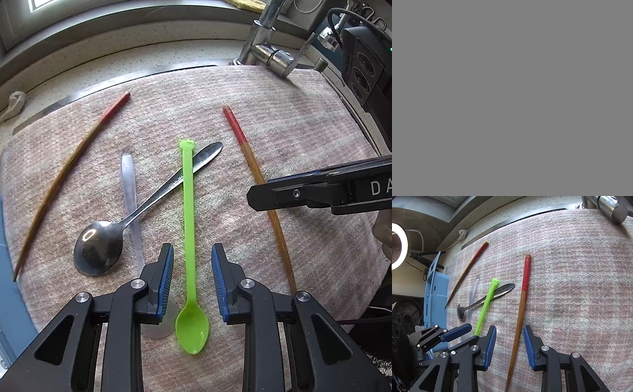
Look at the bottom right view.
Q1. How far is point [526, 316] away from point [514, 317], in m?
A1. Roughly 0.017m in a straight line.

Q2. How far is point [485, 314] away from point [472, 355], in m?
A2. Roughly 0.097m in a straight line.

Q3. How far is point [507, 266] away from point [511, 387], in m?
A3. Roughly 0.186m in a straight line.

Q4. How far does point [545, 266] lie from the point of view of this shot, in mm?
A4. It's about 114mm away.

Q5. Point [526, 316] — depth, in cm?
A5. 12.0cm from the camera.

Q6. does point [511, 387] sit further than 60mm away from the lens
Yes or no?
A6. Yes.

